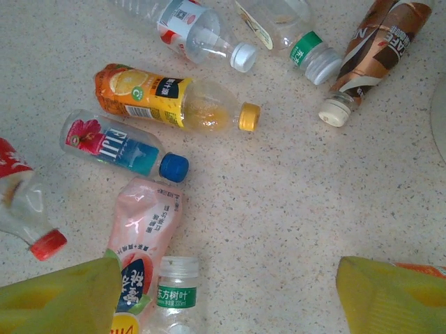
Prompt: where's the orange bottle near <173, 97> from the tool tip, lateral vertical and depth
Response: 2.3 in to the left, 0.4 in up, 9.4 in forward.

